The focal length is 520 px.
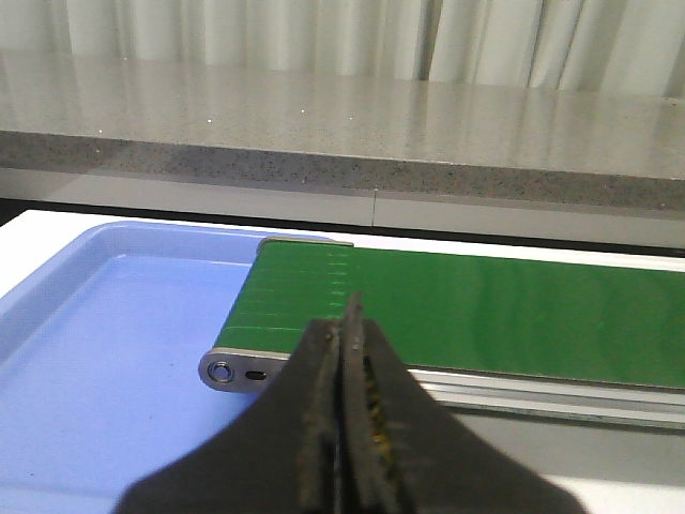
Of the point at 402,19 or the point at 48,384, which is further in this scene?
the point at 402,19

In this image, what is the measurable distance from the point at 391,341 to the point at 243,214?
0.36 m

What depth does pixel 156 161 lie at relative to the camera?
1.973 ft

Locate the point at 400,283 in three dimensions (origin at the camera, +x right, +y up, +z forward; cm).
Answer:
(4.3, -3.7, 39.0)

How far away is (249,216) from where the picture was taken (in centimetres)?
63.9

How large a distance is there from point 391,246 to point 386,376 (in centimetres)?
51.6

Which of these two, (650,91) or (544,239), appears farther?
(650,91)

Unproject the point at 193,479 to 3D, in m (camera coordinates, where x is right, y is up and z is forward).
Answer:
(-0.017, -0.028, 0.060)

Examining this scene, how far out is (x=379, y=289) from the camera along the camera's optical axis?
0.38m

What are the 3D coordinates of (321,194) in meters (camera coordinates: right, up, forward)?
(-0.026, 0.046, 0.618)

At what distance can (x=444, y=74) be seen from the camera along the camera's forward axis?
1.15m

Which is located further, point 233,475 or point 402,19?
point 402,19

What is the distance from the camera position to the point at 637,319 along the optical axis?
1.190ft

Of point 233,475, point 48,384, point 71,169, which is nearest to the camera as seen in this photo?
point 233,475

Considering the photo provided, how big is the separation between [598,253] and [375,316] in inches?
15.28

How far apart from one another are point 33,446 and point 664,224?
644 millimetres

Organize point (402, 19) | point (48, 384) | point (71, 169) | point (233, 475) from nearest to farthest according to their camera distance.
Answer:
point (233, 475), point (48, 384), point (71, 169), point (402, 19)

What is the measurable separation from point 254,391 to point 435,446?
258mm

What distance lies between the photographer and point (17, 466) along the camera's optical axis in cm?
30.4

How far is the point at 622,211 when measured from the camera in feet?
1.99

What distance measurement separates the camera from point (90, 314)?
442mm

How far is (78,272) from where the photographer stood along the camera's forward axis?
0.48 metres

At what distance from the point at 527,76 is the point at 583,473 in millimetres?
986
